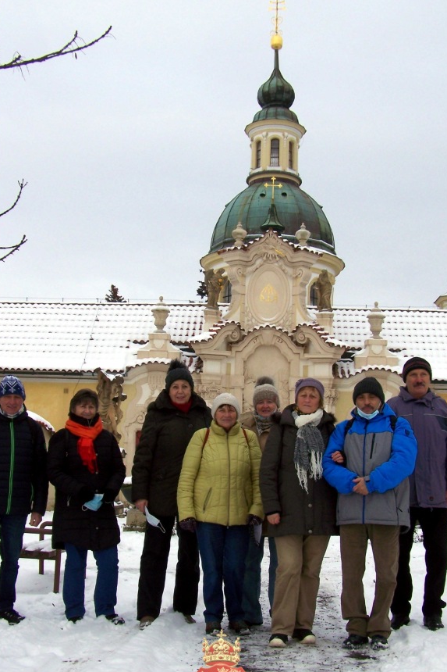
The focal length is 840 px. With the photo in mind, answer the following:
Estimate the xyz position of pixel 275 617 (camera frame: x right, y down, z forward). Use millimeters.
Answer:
(386, 2077, 6170)

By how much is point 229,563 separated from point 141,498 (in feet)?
2.94

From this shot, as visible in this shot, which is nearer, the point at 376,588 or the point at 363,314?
the point at 376,588

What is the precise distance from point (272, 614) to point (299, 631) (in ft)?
0.80

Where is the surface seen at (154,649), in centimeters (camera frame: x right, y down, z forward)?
(-46, 210, 559)

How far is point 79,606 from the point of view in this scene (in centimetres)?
652

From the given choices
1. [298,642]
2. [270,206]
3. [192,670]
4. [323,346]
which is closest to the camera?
[192,670]

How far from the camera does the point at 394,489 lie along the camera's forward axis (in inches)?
246

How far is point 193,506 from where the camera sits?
665 centimetres

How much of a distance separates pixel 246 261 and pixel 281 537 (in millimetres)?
21306

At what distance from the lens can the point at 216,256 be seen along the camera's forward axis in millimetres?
37438

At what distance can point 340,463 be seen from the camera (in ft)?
20.8

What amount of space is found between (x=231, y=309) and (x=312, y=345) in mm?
2901

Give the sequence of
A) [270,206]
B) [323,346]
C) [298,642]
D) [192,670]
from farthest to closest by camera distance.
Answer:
[270,206] → [323,346] → [298,642] → [192,670]

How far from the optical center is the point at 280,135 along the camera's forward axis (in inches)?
1632

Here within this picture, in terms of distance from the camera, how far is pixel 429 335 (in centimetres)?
2998

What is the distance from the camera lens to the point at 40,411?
27813 mm

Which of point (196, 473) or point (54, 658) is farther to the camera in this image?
point (196, 473)

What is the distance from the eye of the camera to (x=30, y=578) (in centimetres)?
852

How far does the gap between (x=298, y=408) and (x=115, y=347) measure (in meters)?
22.8

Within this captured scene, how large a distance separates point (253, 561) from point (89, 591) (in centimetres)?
174

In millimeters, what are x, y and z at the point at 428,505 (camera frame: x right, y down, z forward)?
(1623, 1342, 6637)

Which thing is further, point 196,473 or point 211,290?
point 211,290
